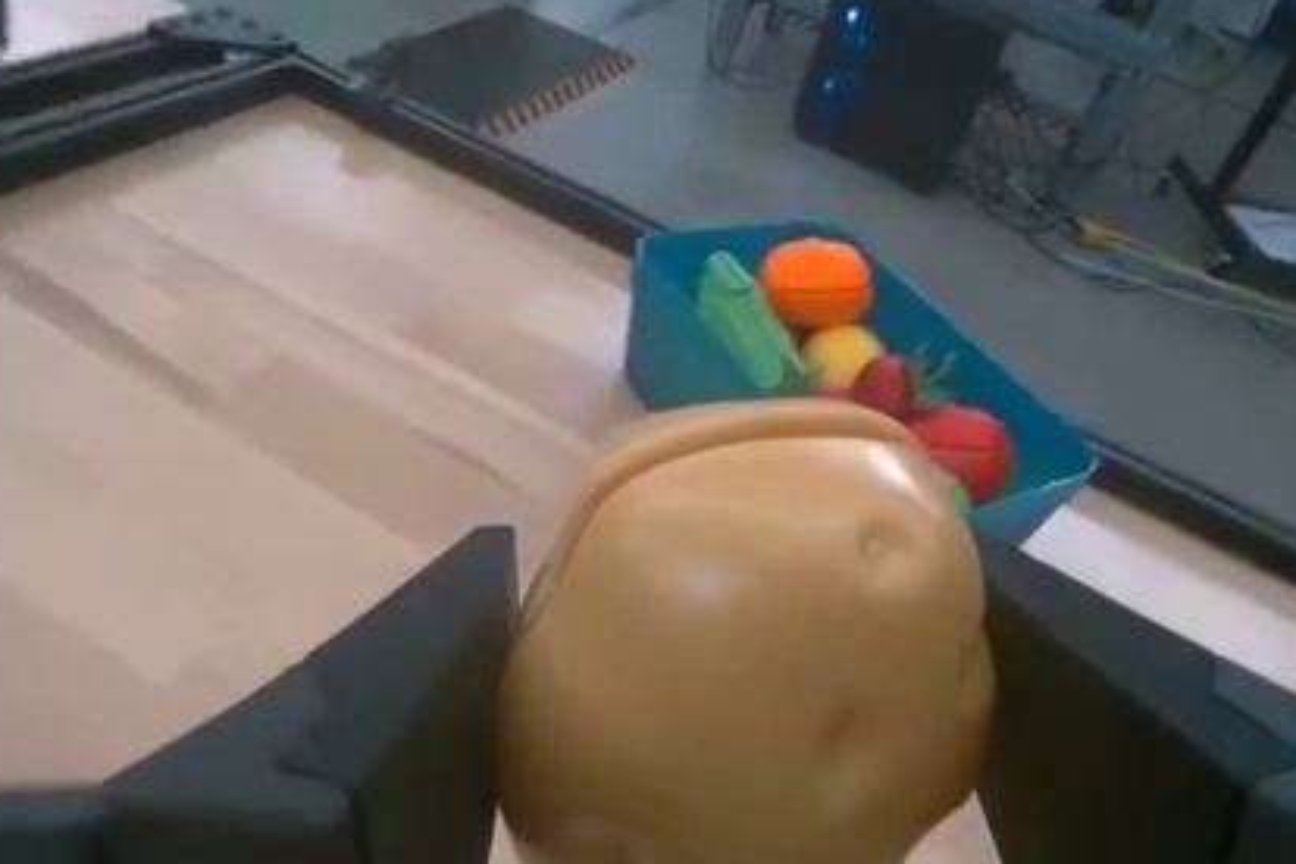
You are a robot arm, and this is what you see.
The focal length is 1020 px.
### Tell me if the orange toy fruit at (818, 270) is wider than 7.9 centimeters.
No.

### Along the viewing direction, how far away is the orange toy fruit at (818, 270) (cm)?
47.8 centimeters.

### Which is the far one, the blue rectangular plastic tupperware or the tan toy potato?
The blue rectangular plastic tupperware.

